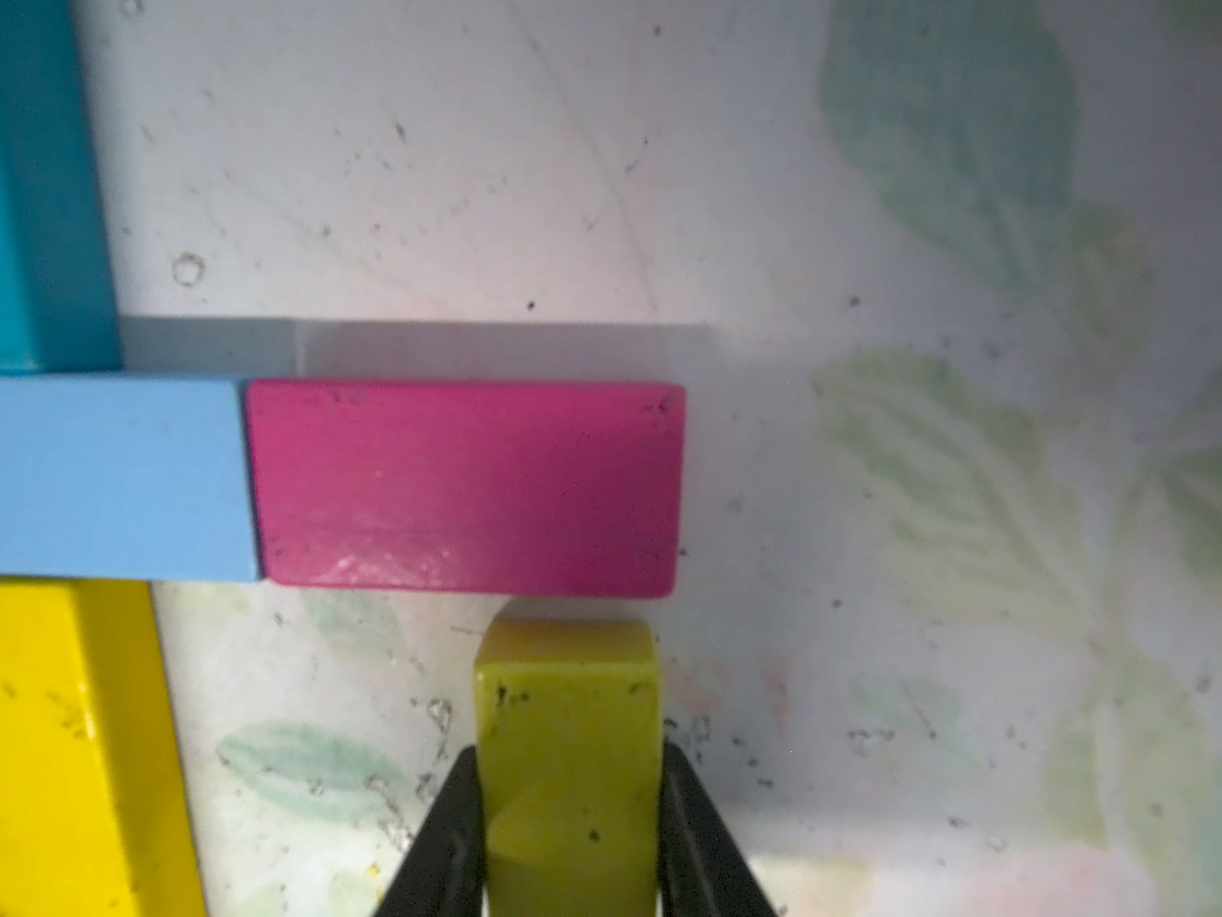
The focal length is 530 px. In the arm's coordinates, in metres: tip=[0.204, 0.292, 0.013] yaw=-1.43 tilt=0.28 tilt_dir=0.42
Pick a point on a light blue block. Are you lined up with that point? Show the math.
Light blue block: pixel (22, 474)
Where the gripper would land: (576, 761)
Offset right in the image ~ -0.080 m
Offset up in the image ~ 0.051 m
Image right, in the arm's axes = (cos(yaw), sin(yaw)) = (cos(-1.43), sin(-1.43)) = (0.140, -0.990)
Image up, in the arm's axes = (-sin(yaw), cos(yaw)) = (0.990, 0.140)
Move = offset right * image right + offset up * image up = -0.080 * (0.140, -0.990) + 0.051 * (0.990, 0.140) = (0.039, 0.086) m
Target = tip + move = (0.204, 0.292) + (0.039, 0.086) = (0.243, 0.378) m
Length of the move = sqrt(0.039**2 + 0.086**2) = 0.094 m
Lined up (within 0.02 m)? 0.094 >= 0.02, so no
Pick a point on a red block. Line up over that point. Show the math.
Red block: pixel (468, 486)
Where the gripper would land: (576, 761)
Offset right in the image ~ -0.015 m
Offset up in the image ~ 0.050 m
Image right, in the arm's axes = (cos(yaw), sin(yaw)) = (cos(-1.43), sin(-1.43)) = (0.140, -0.990)
Image up, in the arm's axes = (-sin(yaw), cos(yaw)) = (0.990, 0.140)
Move = offset right * image right + offset up * image up = -0.015 * (0.140, -0.990) + 0.050 * (0.990, 0.140) = (0.047, 0.022) m
Target = tip + move = (0.204, 0.292) + (0.047, 0.022) = (0.251, 0.314) m
Length of the move = sqrt(0.047**2 + 0.022**2) = 0.052 m
Lined up before the move (within 0.02 m)? 0.052 >= 0.02, so no
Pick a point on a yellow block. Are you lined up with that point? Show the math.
Yellow block: pixel (38, 655)
Where the gripper would land: (576, 761)
Offset right in the image ~ -0.085 m
Offset up in the image ~ 0.023 m
Image right, in the arm's axes = (cos(yaw), sin(yaw)) = (cos(-1.43), sin(-1.43)) = (0.140, -0.990)
Image up, in the arm's axes = (-sin(yaw), cos(yaw)) = (0.990, 0.140)
Move = offset right * image right + offset up * image up = -0.085 * (0.140, -0.990) + 0.023 * (0.990, 0.140) = (0.011, 0.087) m
Target = tip + move = (0.204, 0.292) + (0.011, 0.087) = (0.215, 0.379) m
Length of the move = sqrt(0.011**2 + 0.087**2) = 0.088 m
Lined up (within 0.02 m)? 0.088 >= 0.02, so no
